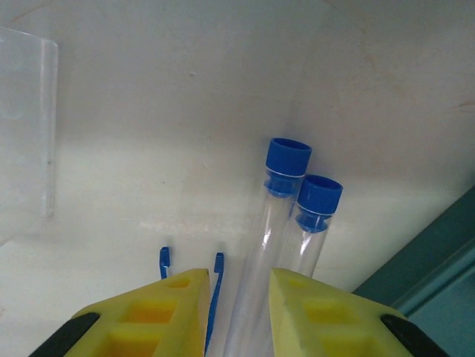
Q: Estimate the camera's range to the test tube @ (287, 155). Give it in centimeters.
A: roughly 10.5 cm
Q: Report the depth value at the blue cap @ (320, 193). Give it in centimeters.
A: roughly 10.7 cm
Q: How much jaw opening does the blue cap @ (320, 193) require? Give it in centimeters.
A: roughly 1.5 cm
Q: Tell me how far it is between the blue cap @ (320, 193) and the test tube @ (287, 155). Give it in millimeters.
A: roughly 19 mm
